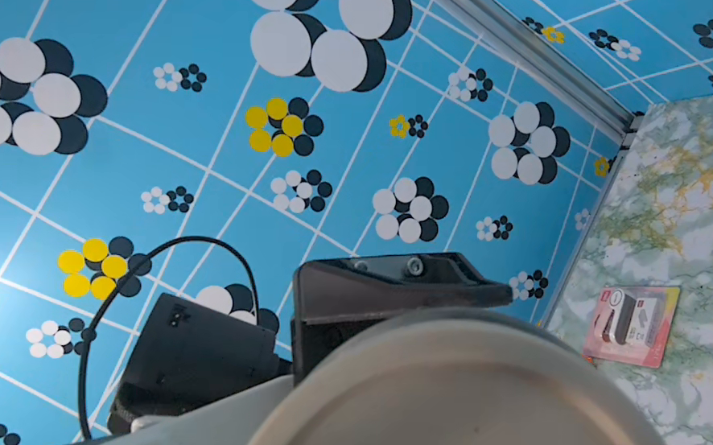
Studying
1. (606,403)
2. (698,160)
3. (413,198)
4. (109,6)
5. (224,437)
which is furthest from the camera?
(413,198)

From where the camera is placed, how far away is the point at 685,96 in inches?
27.93

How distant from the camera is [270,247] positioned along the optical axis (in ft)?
2.631

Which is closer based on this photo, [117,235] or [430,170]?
[117,235]

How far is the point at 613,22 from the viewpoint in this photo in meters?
0.670

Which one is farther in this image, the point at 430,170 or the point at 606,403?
the point at 430,170

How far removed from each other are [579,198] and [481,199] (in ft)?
0.605

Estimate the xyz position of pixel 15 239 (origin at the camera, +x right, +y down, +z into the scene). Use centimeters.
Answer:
(-41.8, 2.2, 74.3)

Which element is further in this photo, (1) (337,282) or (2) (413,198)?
(2) (413,198)

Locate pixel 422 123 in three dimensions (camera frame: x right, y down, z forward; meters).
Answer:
(0.107, -0.140, 0.826)

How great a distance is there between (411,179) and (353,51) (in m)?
0.193

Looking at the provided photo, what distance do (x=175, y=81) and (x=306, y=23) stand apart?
0.623ft

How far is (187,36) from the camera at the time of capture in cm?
75.7

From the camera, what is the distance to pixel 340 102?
0.802m

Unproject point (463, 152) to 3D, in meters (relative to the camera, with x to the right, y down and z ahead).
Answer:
(0.176, -0.102, 0.843)

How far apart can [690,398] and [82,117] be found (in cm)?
78.1

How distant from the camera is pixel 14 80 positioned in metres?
0.727

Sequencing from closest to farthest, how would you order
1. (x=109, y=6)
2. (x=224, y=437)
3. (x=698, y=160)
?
(x=224, y=437) < (x=698, y=160) < (x=109, y=6)

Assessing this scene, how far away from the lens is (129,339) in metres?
0.778

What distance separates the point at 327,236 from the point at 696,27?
0.540 meters

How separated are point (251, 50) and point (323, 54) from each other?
0.098 meters

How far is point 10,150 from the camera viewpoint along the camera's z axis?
73.3 cm

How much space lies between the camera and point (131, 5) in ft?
2.436
